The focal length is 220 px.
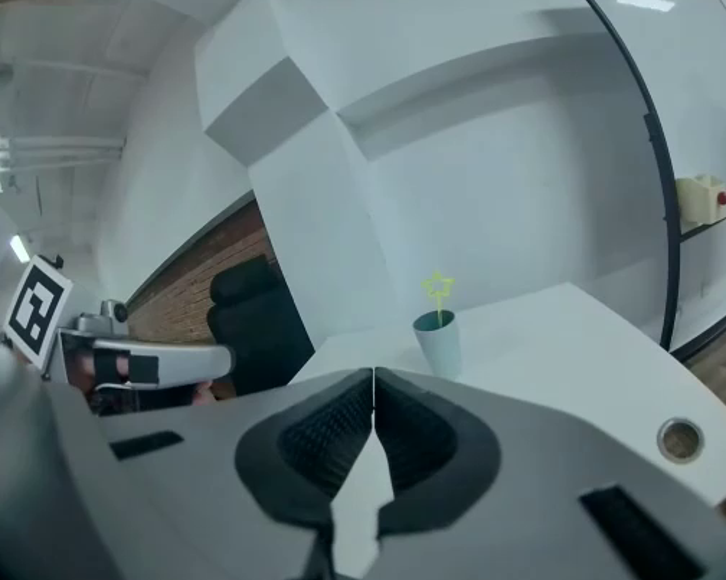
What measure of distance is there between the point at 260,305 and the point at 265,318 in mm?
62

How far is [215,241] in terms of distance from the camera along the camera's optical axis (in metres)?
1.15

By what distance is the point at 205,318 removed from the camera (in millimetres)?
1483

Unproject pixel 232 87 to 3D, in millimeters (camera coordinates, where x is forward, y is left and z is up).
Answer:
(450, 419, 613)

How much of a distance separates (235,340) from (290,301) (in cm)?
33.7

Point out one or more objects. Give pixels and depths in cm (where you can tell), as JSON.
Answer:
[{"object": "cup", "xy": [440, 341], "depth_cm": 34.4}, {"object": "star", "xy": [437, 285]}]

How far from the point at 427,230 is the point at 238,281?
0.83m

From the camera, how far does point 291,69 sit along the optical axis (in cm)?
40.9

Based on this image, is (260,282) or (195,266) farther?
(195,266)

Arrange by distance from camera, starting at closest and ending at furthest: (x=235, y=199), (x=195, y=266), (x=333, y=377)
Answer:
(x=333, y=377), (x=235, y=199), (x=195, y=266)

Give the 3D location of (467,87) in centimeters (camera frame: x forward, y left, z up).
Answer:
(50.1, -34.9, 67.8)

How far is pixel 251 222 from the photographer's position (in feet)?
3.31

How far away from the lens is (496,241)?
660 millimetres

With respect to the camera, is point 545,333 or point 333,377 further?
point 545,333

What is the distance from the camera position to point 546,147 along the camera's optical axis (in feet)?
1.59

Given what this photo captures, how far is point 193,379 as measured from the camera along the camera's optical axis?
0.457 ft

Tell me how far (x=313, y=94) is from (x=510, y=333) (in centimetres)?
82.2

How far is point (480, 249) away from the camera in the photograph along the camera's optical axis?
0.69m
